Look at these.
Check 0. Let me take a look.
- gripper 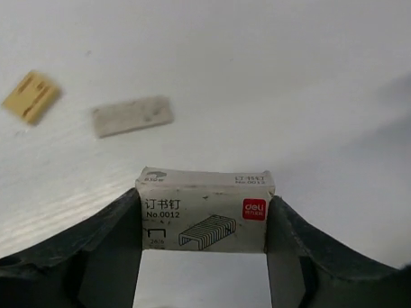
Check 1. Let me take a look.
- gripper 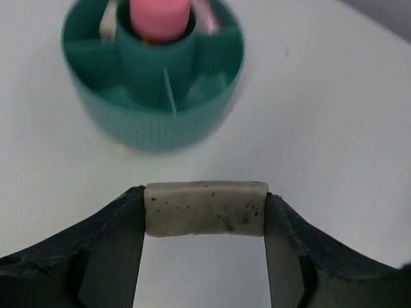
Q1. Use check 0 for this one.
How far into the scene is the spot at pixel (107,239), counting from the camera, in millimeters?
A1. around 96 millimetres

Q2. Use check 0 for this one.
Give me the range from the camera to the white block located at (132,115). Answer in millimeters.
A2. around 258 millimetres

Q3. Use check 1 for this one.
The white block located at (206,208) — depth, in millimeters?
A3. around 143 millimetres

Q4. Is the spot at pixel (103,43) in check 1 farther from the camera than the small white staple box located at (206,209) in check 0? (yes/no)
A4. yes

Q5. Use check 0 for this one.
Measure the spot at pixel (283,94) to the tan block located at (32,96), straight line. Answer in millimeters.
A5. around 188 millimetres

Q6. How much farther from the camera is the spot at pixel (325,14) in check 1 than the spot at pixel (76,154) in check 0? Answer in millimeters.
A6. 201 millimetres

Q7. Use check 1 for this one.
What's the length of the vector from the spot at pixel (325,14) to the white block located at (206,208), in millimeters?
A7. around 409 millimetres

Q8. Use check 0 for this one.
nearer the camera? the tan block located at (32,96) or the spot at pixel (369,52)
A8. the tan block located at (32,96)

